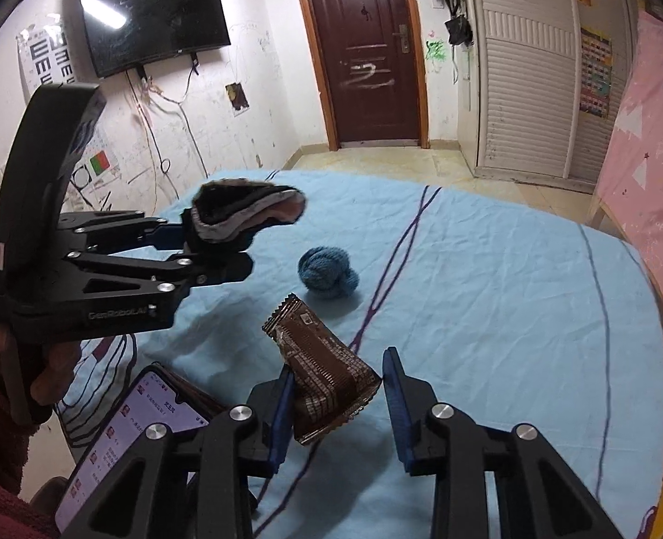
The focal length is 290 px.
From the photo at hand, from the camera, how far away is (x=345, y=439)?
0.121 metres

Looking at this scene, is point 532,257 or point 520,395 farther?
point 532,257

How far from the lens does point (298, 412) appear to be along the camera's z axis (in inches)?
3.95

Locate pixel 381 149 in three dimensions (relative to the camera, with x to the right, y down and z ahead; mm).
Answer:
(434, -1062, 2343)

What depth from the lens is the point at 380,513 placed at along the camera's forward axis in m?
0.089

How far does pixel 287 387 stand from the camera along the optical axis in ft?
0.314

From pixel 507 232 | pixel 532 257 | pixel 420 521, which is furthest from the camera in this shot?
pixel 507 232

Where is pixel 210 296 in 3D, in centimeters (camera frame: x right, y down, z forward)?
(-9.7, 2.0, 21.4)

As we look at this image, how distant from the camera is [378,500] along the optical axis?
0.310 ft

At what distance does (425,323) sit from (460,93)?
91.06 inches

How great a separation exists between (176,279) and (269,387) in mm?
71

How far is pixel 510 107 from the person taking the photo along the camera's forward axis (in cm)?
135.7

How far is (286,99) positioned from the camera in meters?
2.171

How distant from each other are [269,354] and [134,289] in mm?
93

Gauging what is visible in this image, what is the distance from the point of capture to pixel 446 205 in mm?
252

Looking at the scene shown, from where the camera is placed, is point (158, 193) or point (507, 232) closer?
point (507, 232)

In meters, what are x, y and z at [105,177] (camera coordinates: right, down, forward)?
(-0.809, -0.345, 0.749)

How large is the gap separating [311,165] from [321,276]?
90.22 inches

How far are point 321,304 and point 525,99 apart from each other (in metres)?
2.004

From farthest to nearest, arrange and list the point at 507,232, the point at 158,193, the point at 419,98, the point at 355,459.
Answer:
the point at 419,98, the point at 158,193, the point at 507,232, the point at 355,459

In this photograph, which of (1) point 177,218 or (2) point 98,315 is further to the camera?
(1) point 177,218

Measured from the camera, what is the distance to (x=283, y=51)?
1878 millimetres
